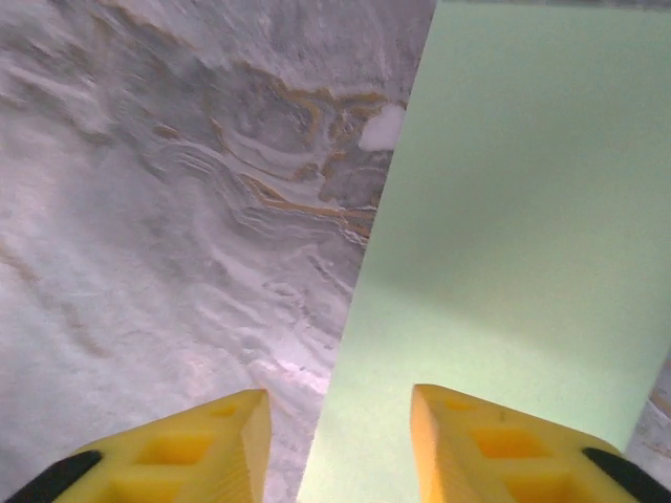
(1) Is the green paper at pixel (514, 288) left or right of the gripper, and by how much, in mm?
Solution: That's 58 millimeters right.
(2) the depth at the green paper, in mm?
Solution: Roughly 136 millimeters from the viewpoint.
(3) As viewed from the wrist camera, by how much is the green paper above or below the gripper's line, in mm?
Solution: About 3 millimeters up.
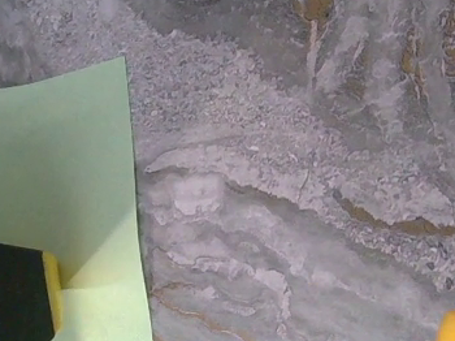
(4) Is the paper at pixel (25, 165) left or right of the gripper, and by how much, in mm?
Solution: That's 87 millimeters left.
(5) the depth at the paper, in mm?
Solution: Roughly 259 millimeters from the viewpoint.
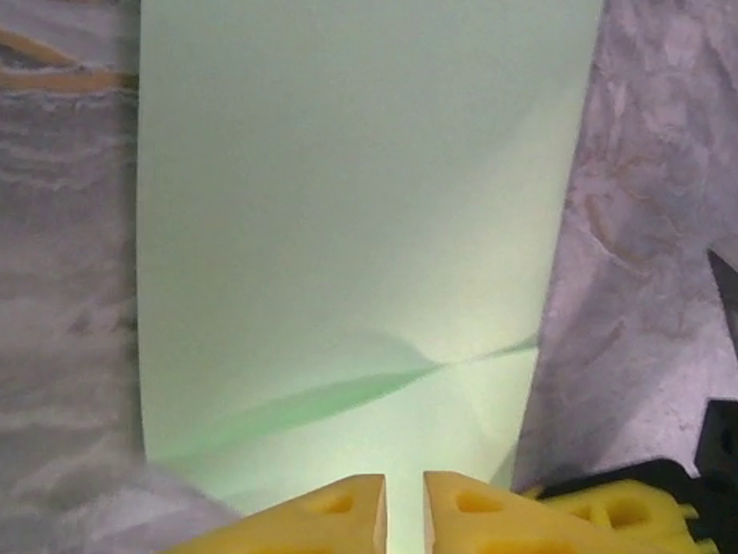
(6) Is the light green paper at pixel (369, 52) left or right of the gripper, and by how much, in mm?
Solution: That's 6 millimeters left.
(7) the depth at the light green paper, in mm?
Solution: Roughly 109 millimeters from the viewpoint.
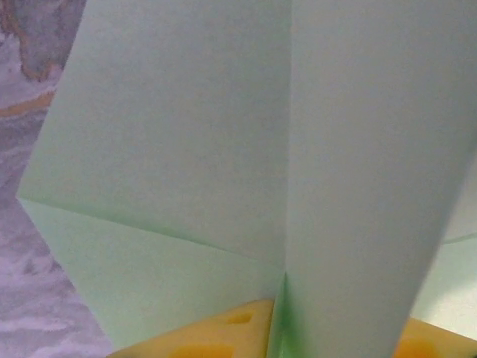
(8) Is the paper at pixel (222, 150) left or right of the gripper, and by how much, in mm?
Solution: That's 17 millimeters left.
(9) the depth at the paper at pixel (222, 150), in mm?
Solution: Roughly 83 millimeters from the viewpoint.
